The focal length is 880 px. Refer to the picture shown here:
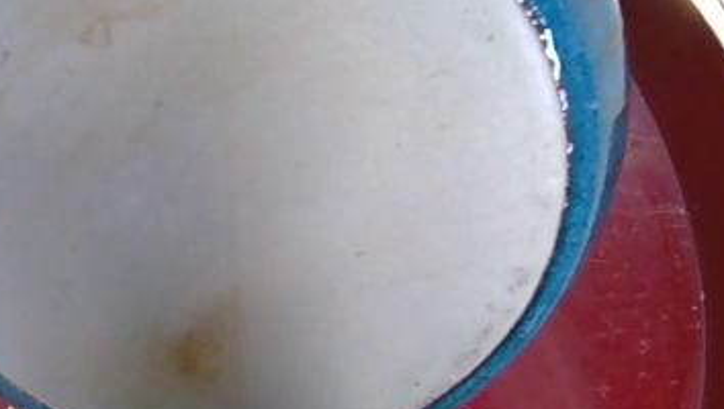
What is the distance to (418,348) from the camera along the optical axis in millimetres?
89

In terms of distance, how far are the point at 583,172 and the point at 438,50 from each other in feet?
0.06

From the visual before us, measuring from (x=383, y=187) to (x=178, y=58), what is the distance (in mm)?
22

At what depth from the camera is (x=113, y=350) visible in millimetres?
87

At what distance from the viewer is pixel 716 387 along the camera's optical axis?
0.17m

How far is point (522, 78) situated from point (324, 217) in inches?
0.85

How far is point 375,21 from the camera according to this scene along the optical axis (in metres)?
0.08

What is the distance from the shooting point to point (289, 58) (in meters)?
0.08

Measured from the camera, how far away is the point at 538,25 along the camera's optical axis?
3.05 inches

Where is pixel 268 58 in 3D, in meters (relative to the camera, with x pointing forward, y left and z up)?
(0.076, 0.008, 0.013)

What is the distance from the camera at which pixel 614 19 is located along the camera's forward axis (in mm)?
90

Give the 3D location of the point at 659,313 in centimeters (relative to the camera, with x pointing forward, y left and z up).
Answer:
(16.3, -5.4, -2.0)

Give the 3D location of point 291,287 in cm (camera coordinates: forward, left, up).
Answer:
(8.5, 0.7, -0.8)

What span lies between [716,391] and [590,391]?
2.3cm

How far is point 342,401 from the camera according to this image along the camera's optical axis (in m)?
0.09

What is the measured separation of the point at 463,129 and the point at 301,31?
0.055 feet

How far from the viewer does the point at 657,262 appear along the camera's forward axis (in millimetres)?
158

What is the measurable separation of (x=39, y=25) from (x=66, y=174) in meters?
0.01
